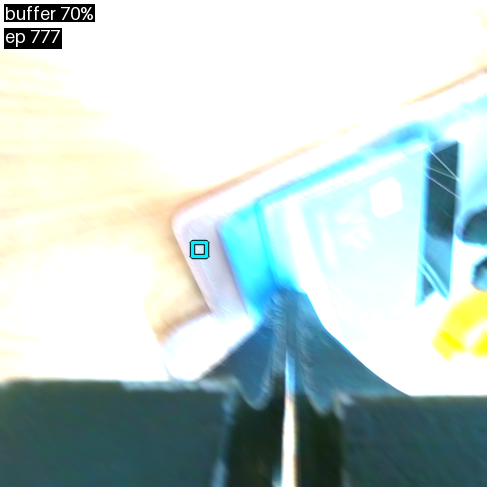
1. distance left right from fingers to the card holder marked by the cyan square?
left: 25 mm
